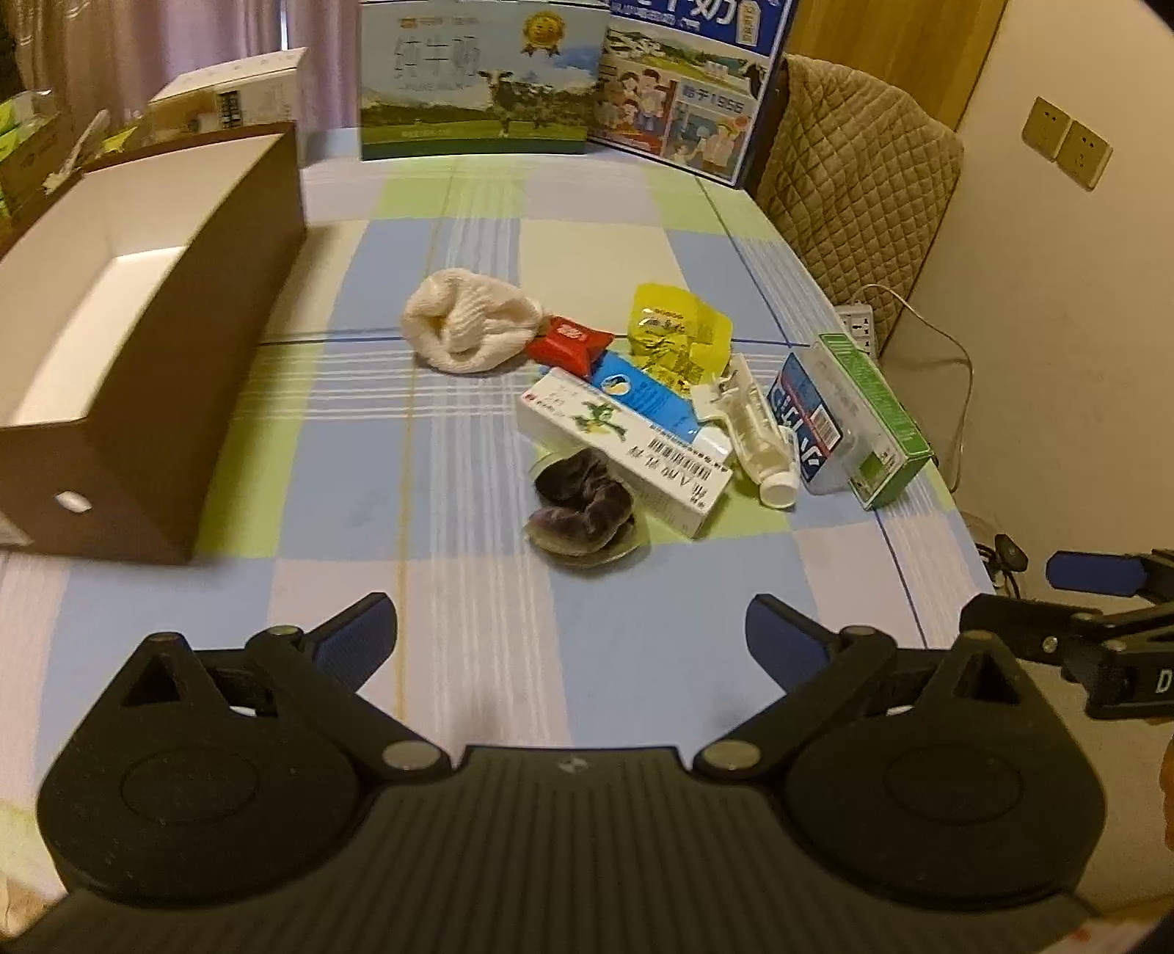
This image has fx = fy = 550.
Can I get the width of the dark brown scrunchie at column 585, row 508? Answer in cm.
5.0 centimetres
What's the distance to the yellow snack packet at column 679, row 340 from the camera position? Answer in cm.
36.6 centimetres
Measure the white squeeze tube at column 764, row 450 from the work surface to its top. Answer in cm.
5.1 centimetres
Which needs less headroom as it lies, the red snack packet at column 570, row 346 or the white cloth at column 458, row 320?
the red snack packet
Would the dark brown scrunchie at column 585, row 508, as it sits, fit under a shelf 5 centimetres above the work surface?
yes
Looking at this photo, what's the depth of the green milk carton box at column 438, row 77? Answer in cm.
47.8 centimetres
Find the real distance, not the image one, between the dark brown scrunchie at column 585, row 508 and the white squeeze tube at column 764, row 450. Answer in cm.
11.2 centimetres
